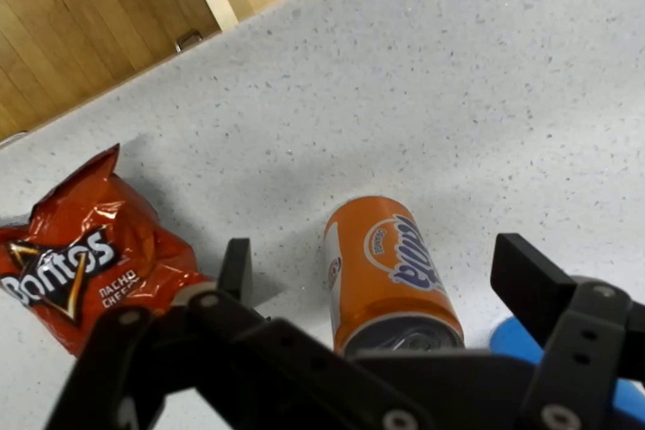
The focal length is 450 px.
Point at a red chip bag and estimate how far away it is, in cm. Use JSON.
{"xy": [93, 258], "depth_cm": 23.0}
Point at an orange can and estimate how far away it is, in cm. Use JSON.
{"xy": [391, 310], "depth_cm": 18.9}
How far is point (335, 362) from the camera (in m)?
0.087
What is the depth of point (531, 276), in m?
0.136
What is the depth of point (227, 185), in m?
0.269
